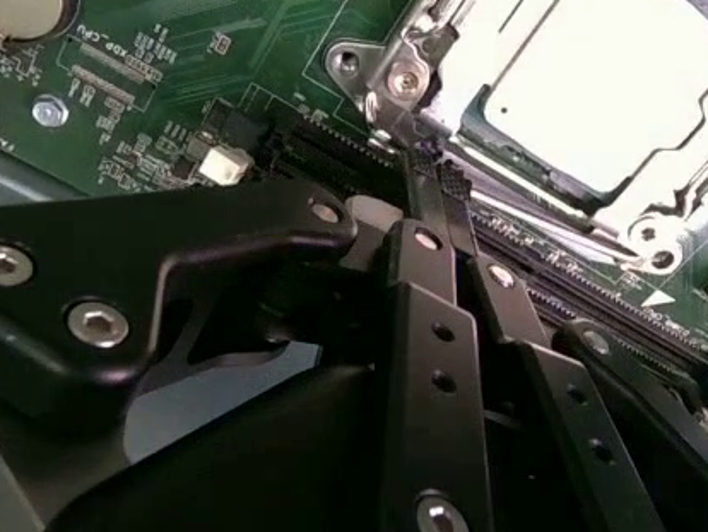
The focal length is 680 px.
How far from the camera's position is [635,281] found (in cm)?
17.5

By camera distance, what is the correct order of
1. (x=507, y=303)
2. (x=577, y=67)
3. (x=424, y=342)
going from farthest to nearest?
(x=577, y=67)
(x=507, y=303)
(x=424, y=342)

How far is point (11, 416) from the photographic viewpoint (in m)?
0.07

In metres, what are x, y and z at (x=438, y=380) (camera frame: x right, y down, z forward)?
(0.011, 0.014, 0.086)

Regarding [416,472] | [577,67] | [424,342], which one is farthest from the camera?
[577,67]

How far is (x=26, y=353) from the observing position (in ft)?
0.22

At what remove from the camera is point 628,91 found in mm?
141

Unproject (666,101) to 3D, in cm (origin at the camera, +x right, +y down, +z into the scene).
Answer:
(6.7, -3.5, 14.2)

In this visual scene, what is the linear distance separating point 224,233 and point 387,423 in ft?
0.12

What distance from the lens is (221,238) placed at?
9.3 cm

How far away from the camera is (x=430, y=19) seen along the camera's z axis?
0.447 feet

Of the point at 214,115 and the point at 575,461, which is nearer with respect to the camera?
the point at 575,461

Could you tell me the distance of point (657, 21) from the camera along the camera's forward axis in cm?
13.3

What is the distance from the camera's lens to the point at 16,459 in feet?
0.22

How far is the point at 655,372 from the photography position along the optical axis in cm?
18.5

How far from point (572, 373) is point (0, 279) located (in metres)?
0.07

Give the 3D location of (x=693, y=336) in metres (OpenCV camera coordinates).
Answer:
(0.093, 0.019, 0.184)

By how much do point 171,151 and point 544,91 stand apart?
0.09 m

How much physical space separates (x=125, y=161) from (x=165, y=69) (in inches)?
1.02

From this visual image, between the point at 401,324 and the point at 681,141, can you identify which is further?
the point at 681,141

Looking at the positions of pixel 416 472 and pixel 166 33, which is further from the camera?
pixel 166 33

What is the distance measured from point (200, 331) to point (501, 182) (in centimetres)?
8.6

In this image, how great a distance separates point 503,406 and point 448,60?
7.4 centimetres
